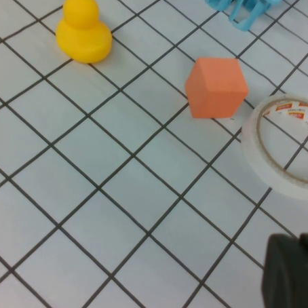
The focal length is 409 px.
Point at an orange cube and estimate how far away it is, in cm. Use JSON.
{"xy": [215, 87], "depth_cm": 32.3}
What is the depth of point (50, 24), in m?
0.366
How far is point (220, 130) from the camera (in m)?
0.352
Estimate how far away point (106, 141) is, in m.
0.321
